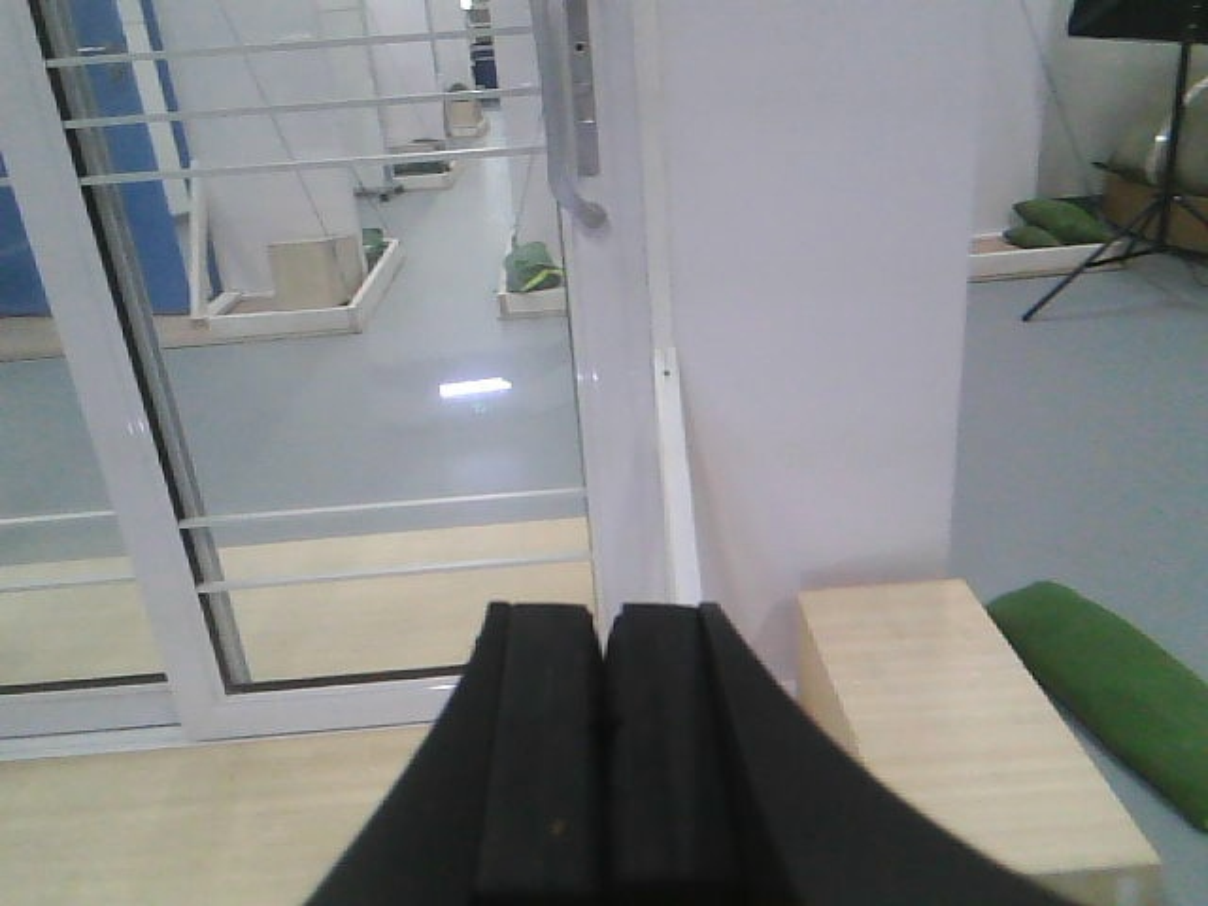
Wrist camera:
(1) How wide is the green bag at (531, 268), for grasping purposes (cm)? Number only.
Solution: 6.7
(2) I want to know how far the curved grey metal handle at (555, 95) is from the green bag at (531, 268). (in cm) Number only.
Solution: 22.7
